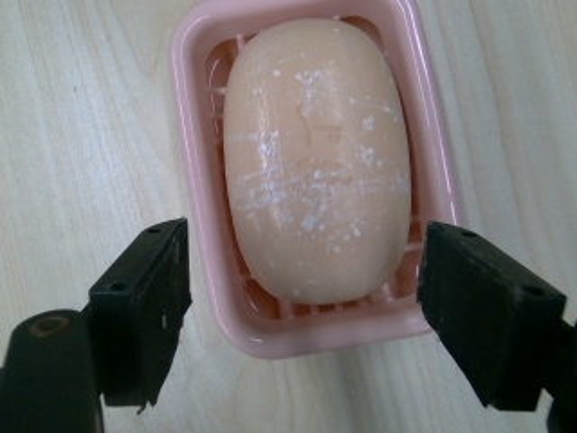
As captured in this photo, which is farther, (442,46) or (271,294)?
(442,46)

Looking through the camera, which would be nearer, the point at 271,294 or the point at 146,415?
the point at 271,294

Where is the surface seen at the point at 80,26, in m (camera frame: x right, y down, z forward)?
(-0.090, -0.082, 0.162)

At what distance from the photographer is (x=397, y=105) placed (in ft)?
0.41

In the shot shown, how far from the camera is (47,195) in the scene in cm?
16.0

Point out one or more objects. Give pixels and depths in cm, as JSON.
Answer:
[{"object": "soap", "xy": [318, 163], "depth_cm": 11.6}, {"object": "dish", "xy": [195, 181], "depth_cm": 12.7}]

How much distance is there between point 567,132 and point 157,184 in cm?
16.7

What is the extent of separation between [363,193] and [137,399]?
80 mm

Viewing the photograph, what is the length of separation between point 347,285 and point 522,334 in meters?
0.06

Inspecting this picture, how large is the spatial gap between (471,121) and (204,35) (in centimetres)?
11.0

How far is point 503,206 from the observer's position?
162 millimetres

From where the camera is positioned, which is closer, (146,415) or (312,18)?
(312,18)

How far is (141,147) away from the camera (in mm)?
161

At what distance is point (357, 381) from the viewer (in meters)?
0.16

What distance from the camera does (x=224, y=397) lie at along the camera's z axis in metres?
0.16

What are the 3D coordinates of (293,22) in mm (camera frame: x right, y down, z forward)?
(1, -62, 125)

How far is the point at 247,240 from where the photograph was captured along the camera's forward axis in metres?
0.12

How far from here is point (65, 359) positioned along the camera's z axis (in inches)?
2.15
